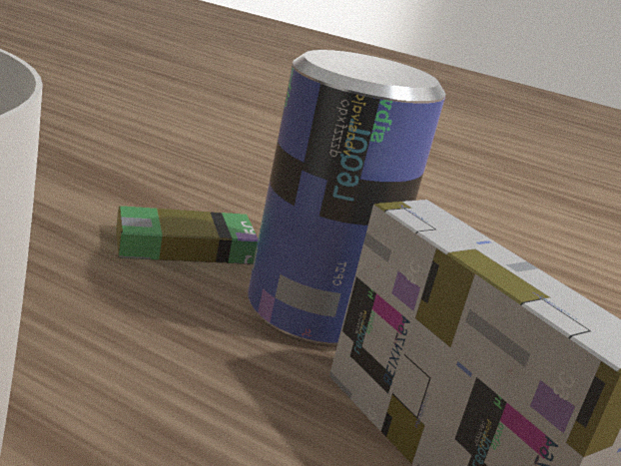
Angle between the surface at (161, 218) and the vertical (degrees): 90°
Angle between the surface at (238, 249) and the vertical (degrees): 0°
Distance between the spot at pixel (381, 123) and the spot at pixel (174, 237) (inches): 5 inches
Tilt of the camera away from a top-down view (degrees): 66°
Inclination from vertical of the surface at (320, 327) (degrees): 0°
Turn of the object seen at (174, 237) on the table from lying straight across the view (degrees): 17°
